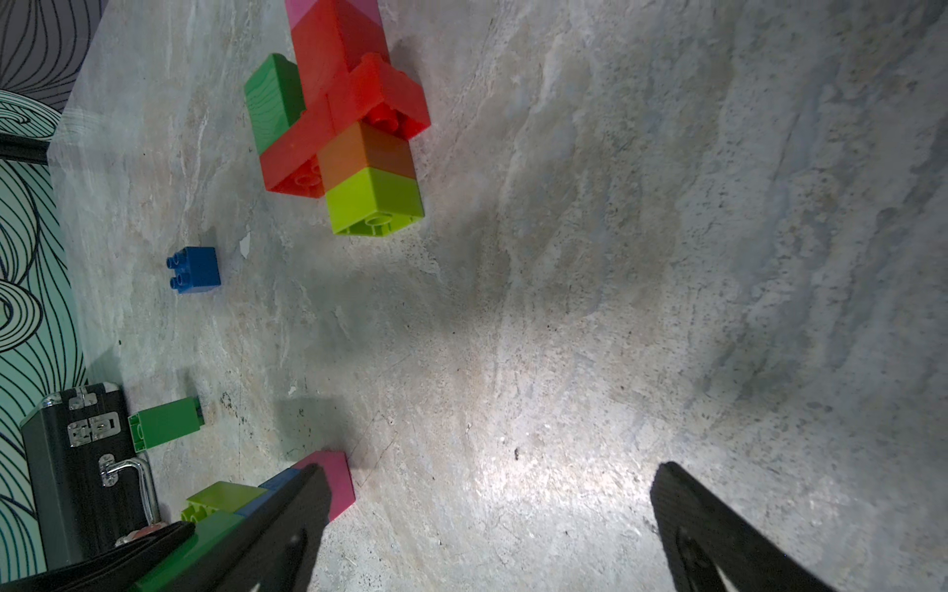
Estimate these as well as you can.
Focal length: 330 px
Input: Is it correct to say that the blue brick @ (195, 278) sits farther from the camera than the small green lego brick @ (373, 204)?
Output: yes
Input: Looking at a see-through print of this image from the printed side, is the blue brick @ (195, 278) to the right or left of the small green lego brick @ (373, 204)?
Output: left
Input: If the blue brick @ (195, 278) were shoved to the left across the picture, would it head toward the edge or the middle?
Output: the edge
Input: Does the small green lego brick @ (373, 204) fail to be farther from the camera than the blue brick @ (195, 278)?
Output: yes
